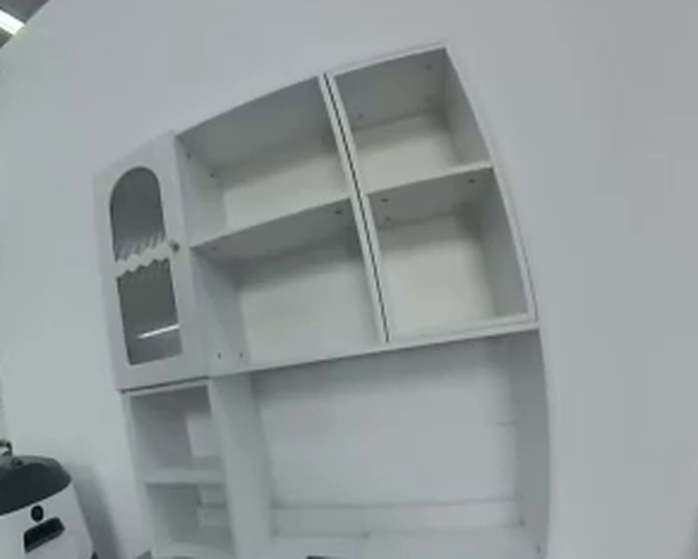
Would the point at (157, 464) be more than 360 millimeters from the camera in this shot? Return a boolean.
true
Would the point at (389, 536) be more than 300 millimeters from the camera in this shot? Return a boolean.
true
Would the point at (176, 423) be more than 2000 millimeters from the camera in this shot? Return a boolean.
false
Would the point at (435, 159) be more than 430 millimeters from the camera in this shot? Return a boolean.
true
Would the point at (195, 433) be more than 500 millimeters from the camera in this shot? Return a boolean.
true
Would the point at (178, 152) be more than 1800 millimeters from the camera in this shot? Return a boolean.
false
